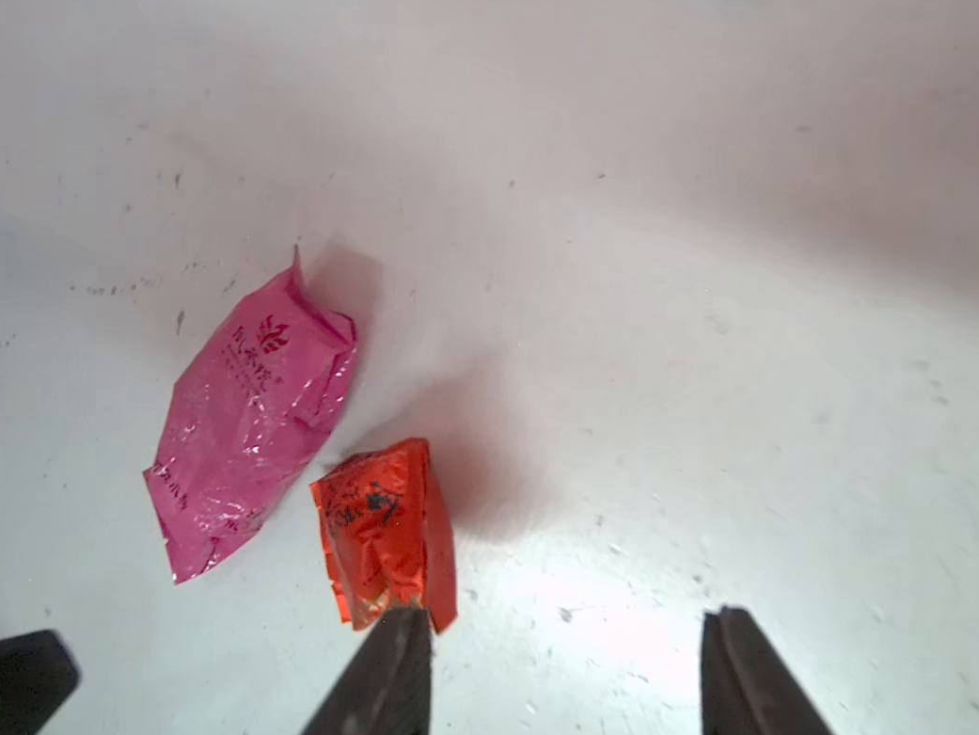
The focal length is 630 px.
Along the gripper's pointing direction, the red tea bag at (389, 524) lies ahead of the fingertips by 9 cm.
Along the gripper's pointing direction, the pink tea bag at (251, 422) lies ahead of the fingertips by 13 cm.
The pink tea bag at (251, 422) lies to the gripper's left.
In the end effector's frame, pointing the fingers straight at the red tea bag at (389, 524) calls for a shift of 6 cm to the left and 7 cm down.
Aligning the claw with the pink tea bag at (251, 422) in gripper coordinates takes 13 cm to the left and 6 cm down.
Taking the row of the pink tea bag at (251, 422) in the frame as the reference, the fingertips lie below it.
